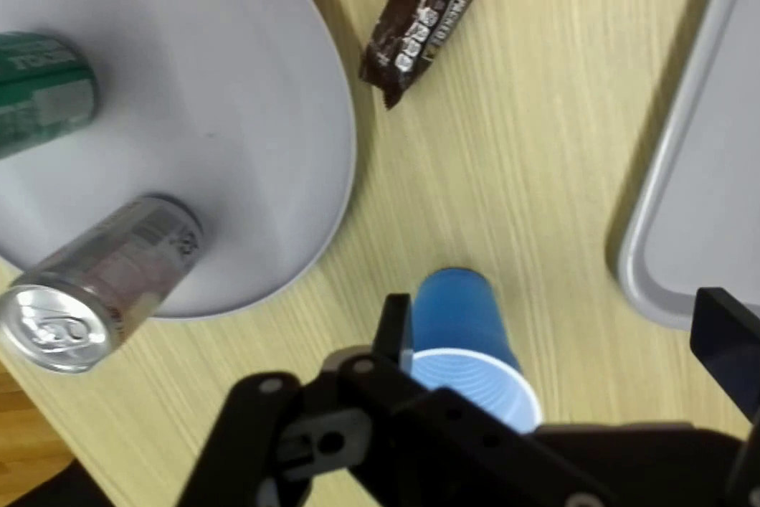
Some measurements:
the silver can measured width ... 5.6 cm.
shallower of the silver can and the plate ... The silver can.
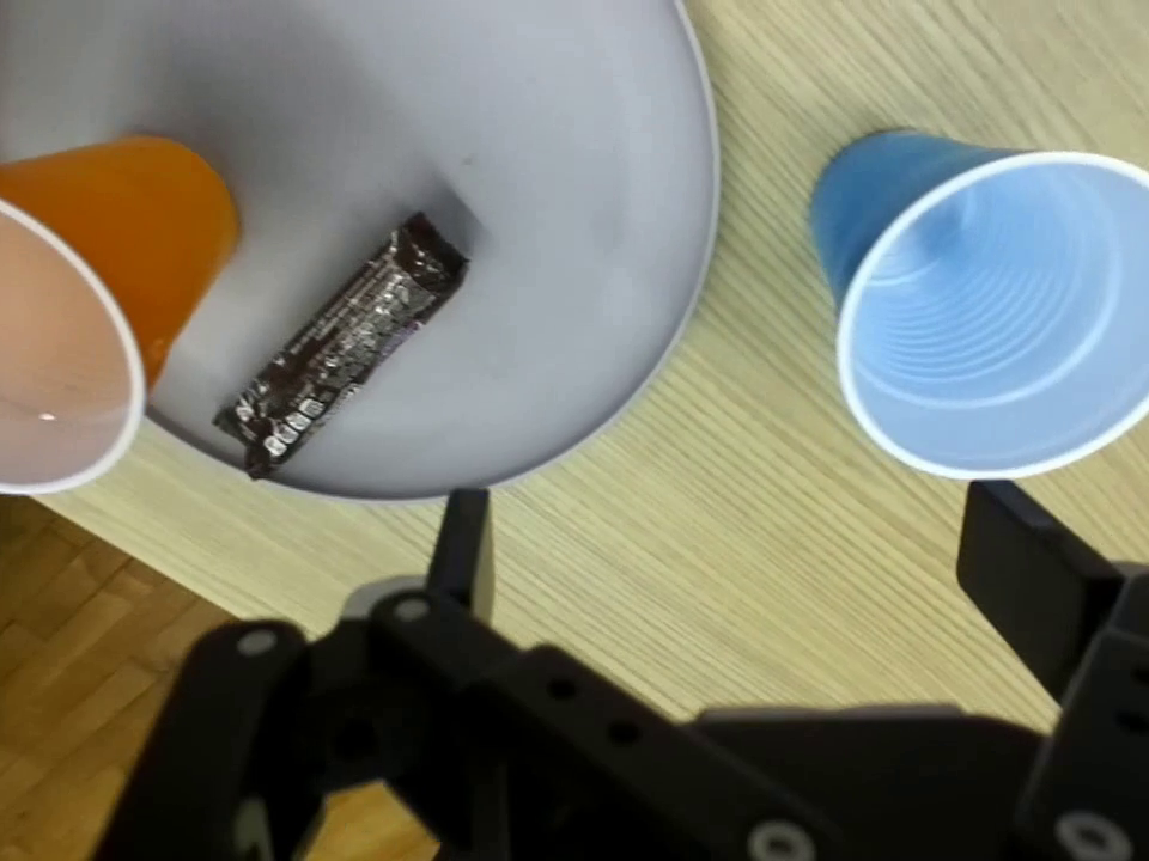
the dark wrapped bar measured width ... 3.0 cm.
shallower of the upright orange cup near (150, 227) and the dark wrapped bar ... The upright orange cup.
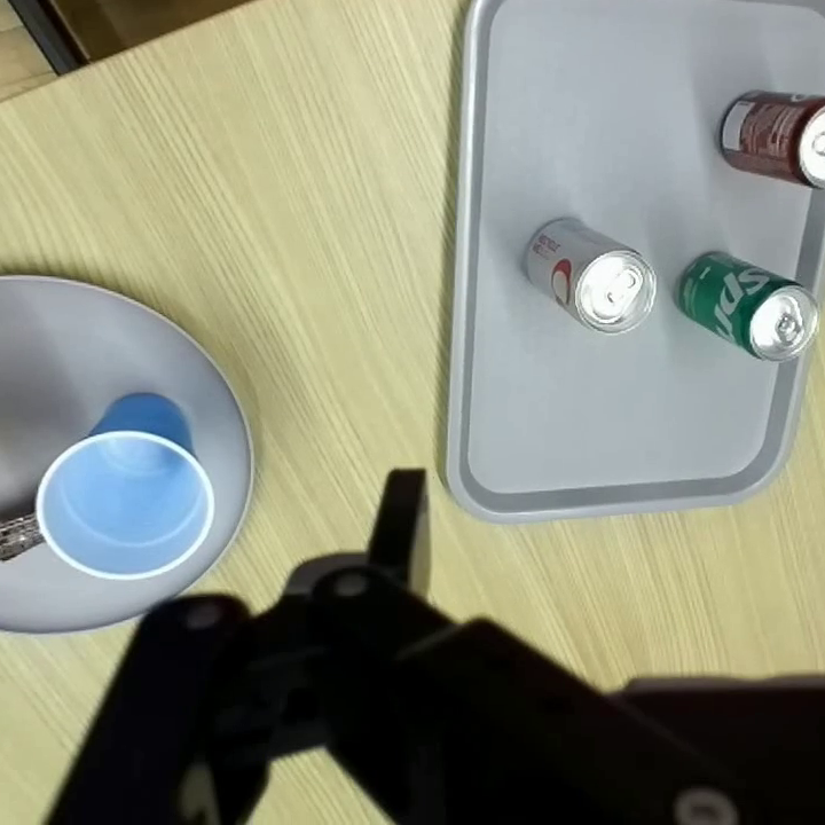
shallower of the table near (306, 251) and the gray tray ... The table.
